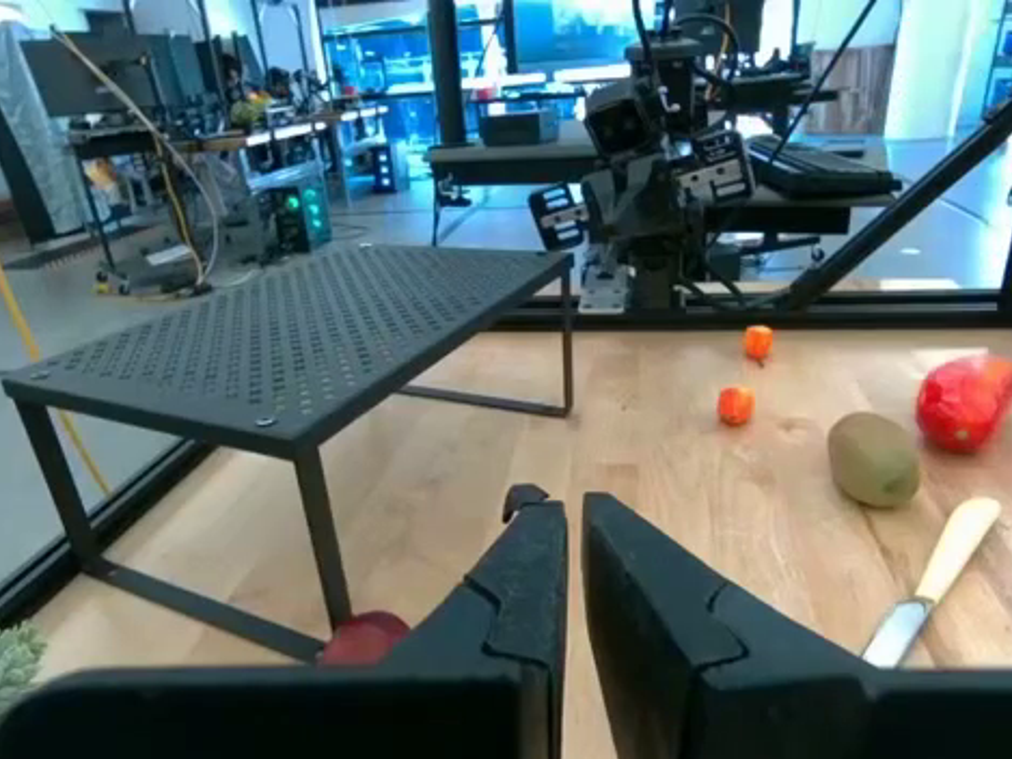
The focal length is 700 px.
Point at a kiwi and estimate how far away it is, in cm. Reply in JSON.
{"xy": [872, 451], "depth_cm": 43.8}
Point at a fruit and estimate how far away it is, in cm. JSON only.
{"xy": [967, 391], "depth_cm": 48.5}
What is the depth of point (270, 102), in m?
4.664
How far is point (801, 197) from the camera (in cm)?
106.0
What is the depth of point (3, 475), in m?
2.488
